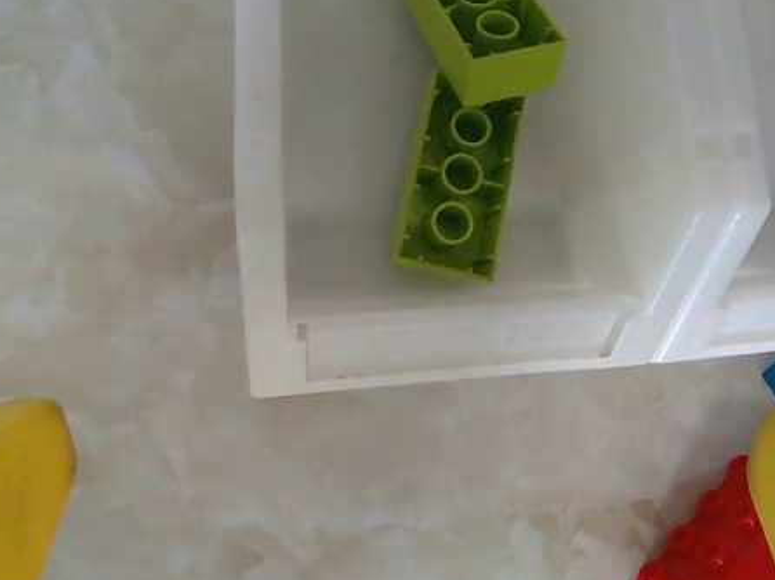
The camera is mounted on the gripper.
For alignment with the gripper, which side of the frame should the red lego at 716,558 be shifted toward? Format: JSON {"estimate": "left"}
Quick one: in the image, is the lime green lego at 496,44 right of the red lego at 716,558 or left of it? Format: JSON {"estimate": "left"}
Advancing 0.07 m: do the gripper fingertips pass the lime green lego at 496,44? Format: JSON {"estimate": false}
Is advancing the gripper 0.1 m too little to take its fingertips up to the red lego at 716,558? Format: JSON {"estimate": false}
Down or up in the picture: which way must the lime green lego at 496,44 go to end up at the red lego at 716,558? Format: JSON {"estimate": "down"}
